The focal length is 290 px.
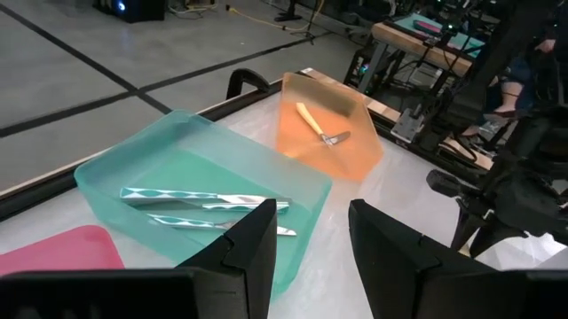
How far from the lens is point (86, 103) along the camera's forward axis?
1801mm

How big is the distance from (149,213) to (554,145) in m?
0.474

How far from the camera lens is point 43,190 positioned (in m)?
0.330

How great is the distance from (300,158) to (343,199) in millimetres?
103

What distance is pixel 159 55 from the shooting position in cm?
253.8

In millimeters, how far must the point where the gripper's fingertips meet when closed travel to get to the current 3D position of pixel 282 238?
286

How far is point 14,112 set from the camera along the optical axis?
1.589 m

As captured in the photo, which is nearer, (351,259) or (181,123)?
(351,259)

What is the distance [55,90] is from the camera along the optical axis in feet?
5.981

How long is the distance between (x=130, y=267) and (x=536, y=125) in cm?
47.6

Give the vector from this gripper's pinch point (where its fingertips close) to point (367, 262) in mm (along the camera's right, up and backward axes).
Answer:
(14, -11, 23)

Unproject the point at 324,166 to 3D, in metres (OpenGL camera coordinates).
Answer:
(0.066, -0.007, -0.511)

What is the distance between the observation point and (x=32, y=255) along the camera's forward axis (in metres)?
0.232

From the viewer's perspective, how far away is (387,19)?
194.0 centimetres

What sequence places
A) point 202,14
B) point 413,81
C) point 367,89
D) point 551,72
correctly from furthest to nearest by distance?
1. point 202,14
2. point 413,81
3. point 367,89
4. point 551,72

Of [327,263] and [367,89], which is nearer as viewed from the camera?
[327,263]

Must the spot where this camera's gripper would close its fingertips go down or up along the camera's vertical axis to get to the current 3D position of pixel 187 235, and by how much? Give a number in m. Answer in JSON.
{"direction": "down", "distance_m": 0.069}

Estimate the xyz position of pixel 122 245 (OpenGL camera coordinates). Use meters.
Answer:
(-0.183, -0.093, -0.316)

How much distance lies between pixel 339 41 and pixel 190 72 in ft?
8.578

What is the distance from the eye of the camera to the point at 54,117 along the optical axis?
1.644 meters

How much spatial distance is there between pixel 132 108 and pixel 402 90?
2.323m

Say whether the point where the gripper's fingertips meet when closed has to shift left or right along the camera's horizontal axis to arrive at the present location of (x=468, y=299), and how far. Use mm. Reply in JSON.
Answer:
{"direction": "right", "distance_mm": 19}

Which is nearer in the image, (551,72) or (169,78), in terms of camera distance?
(551,72)

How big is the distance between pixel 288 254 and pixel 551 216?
0.291 meters

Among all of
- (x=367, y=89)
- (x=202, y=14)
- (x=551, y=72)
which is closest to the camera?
(x=551, y=72)

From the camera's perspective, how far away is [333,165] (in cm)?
50.8

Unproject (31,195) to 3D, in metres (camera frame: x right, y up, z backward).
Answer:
(-0.288, -0.037, -0.321)
